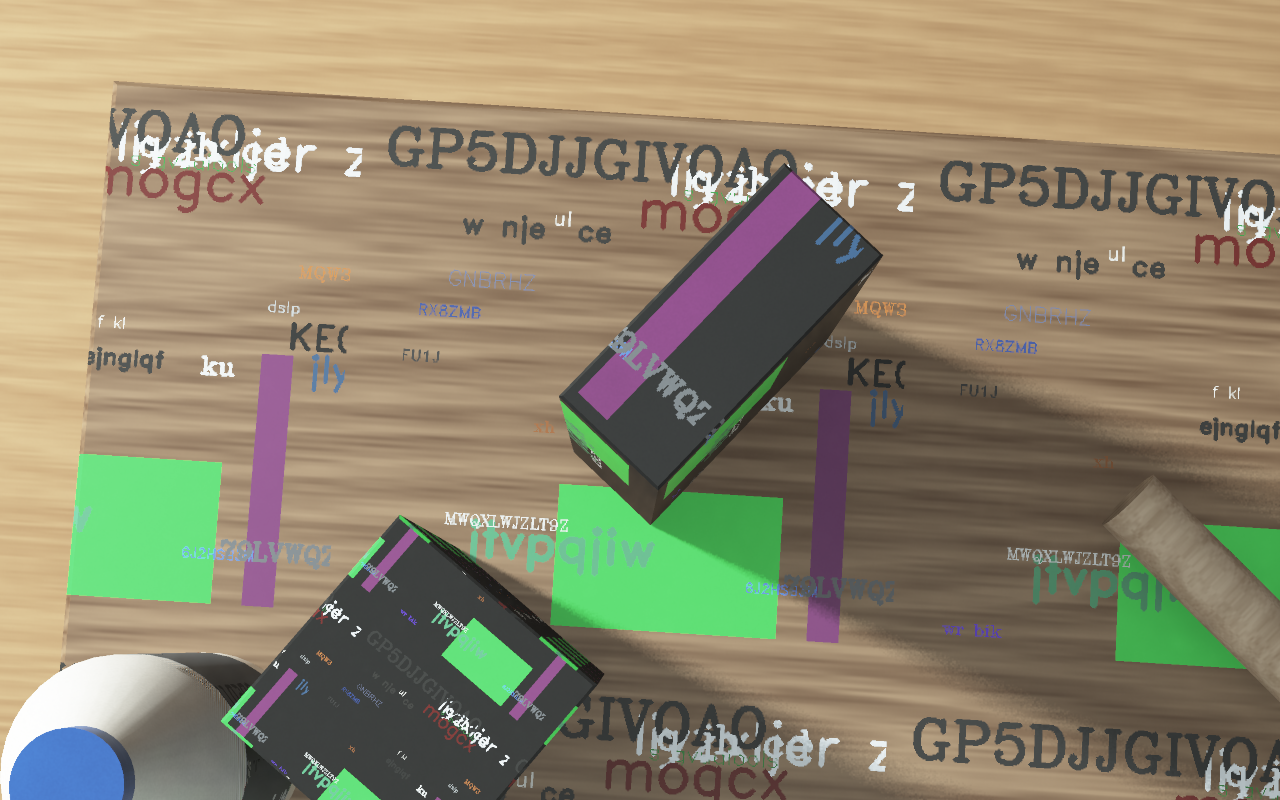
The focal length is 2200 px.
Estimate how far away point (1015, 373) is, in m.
0.780
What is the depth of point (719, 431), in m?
0.625
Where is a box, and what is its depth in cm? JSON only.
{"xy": [413, 682], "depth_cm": 56.1}
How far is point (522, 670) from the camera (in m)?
0.562
